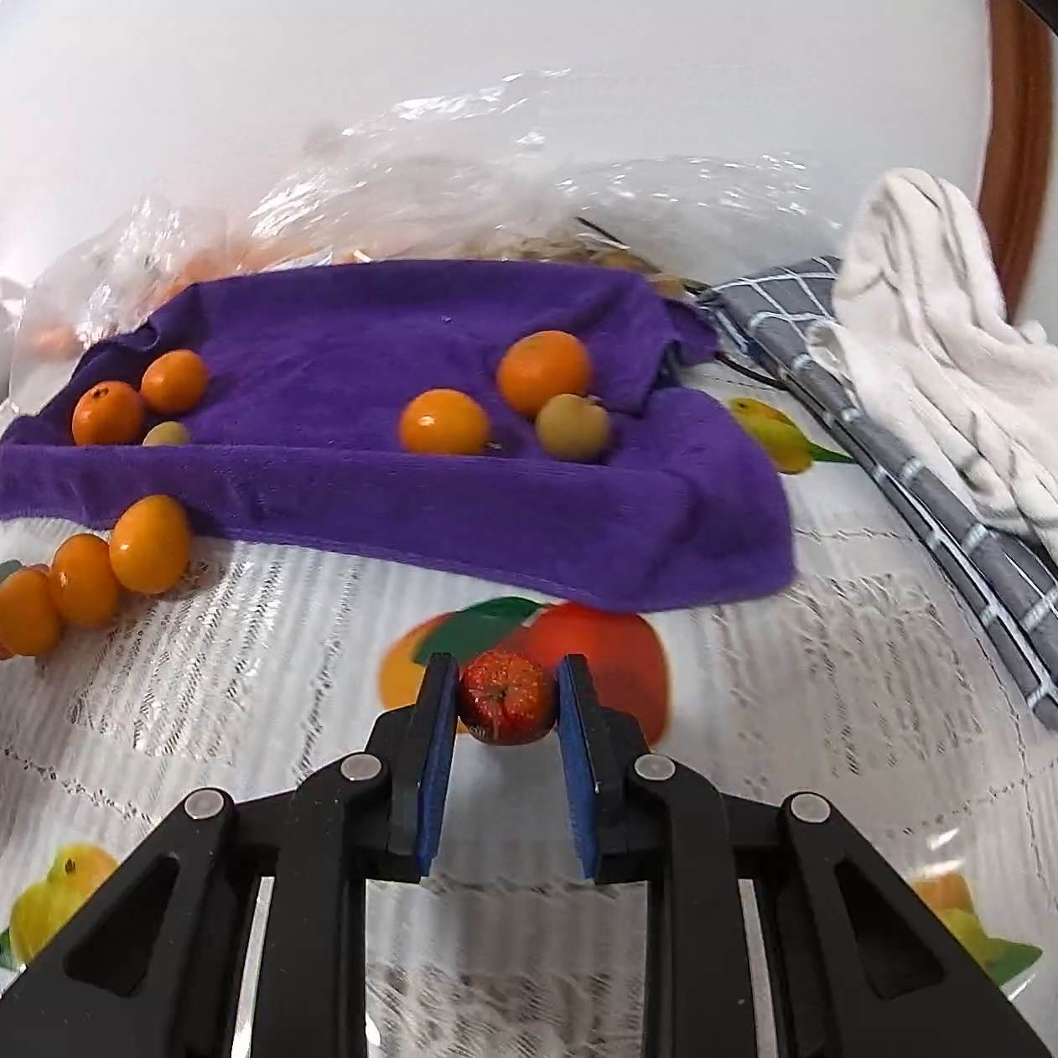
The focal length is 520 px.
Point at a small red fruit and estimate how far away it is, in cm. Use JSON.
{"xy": [503, 699], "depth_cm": 10.8}
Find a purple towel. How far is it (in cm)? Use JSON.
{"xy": [364, 505], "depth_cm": 16.0}
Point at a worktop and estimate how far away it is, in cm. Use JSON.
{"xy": [176, 722], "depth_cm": 12.8}
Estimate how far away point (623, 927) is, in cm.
9.4
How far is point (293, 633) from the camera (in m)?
0.152
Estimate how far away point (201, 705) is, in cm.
13.3
